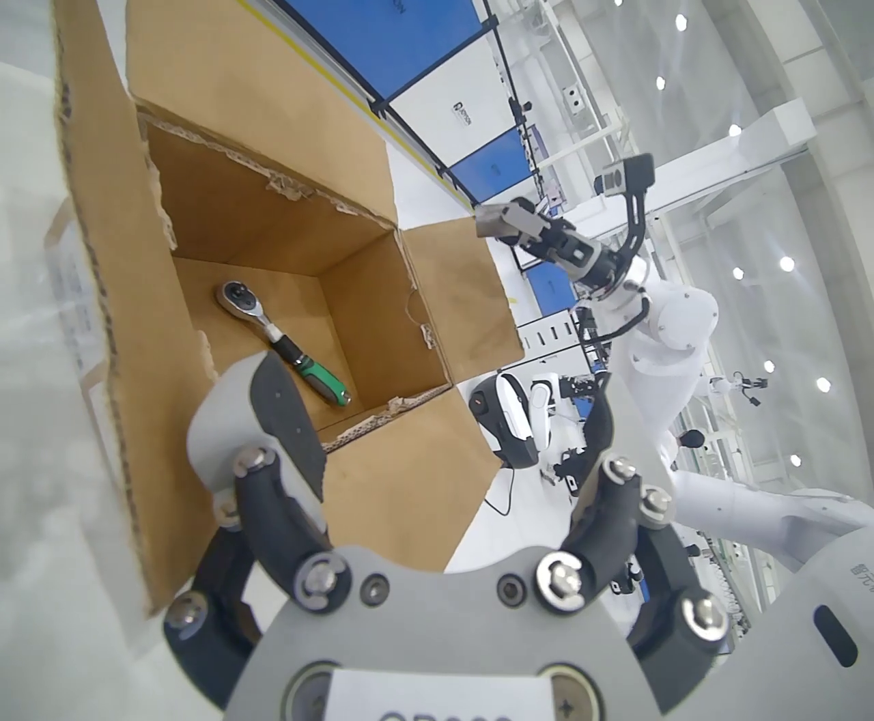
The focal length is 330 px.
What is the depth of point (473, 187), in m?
4.478
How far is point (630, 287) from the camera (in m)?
0.385
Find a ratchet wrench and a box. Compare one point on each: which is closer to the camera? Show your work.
Ratchet wrench: pixel (232, 293), depth ≈ 33.8 cm
Box: pixel (237, 166), depth ≈ 23.5 cm
Depths: 23.5 < 33.8
Answer: box
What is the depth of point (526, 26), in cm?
502.3
